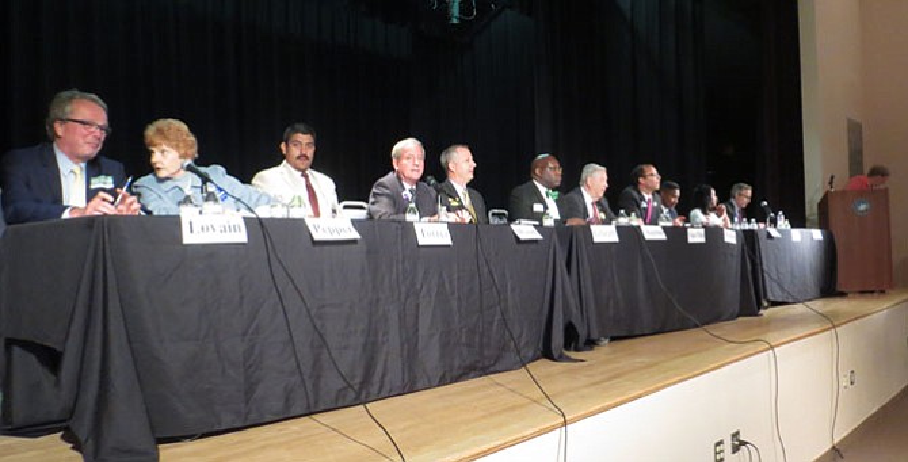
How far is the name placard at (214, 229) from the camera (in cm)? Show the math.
Opposite edges: (181, 229), (246, 229)
True span ≈ 15.6 cm
Span in pixels = 246 - 181 = 65 px
Focal length ≈ 680 px
Distance from the camera = focal length · true span / span in pixels = 680 · 15.6 / 65 = 163.2 cm
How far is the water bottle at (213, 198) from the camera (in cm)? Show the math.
Opposite edges: (211, 184), (211, 214)
True span ≈ 8.3 cm
Span in pixels = 214 - 184 = 30 px
Distance from the camera = focal length · true span / span in pixels = 680 · 8.3 / 30 = 188.1 cm
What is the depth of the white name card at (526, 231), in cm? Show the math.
Opposite edges: (510, 225), (543, 239)
True span ≈ 13.5 cm
Span in pixels = √((543 - 510)² + (239 - 225)²) = 36 px
Distance from the camera = focal length · true span / span in pixels = 680 · 13.5 / 36 = 255.0 cm
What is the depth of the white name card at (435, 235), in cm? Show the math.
Opposite edges: (415, 234), (450, 234)
True span ≈ 11.3 cm
Span in pixels = 450 - 415 = 35 px
Distance from the camera = focal length · true span / span in pixels = 680 · 11.3 / 35 = 219.5 cm
